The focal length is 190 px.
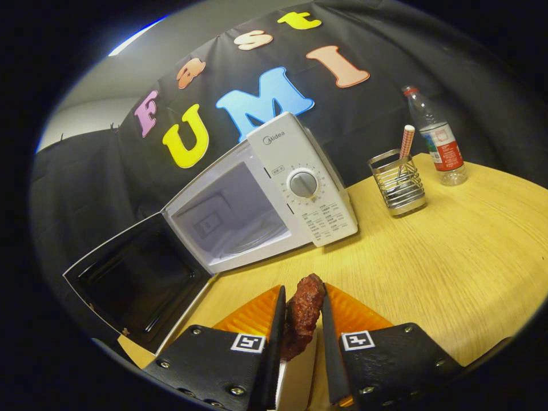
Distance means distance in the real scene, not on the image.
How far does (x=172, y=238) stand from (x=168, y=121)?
32.53 inches

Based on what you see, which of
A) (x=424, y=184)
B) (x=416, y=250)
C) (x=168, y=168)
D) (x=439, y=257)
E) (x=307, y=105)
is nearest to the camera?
(x=439, y=257)

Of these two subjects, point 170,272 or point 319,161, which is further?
point 170,272

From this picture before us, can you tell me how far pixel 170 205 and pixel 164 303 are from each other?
0.820 feet

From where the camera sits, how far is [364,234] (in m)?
0.257

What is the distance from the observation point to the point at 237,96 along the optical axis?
67.6 centimetres

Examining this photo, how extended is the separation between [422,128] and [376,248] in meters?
0.236

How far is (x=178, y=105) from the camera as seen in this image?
773mm

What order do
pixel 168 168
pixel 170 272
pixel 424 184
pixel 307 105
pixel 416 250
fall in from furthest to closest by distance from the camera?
pixel 168 168, pixel 307 105, pixel 170 272, pixel 424 184, pixel 416 250

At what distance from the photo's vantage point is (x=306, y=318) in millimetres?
96

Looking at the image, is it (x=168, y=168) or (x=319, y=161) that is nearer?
(x=319, y=161)

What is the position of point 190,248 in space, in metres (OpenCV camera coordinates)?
(-0.209, 0.115, 0.417)

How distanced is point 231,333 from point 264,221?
42.8 centimetres

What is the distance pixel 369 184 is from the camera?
0.441 m

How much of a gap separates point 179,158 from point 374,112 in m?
0.910

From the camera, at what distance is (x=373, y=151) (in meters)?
0.579

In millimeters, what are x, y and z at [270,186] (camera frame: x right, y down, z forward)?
(-6, -33, 278)

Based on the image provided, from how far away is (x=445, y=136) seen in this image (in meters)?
0.180

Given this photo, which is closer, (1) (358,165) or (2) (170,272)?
(2) (170,272)

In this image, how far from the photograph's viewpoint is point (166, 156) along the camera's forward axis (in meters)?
0.874

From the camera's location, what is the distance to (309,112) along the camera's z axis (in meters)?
0.613

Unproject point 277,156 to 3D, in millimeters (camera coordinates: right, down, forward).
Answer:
(3, -78, 253)

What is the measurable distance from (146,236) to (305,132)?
39.0cm
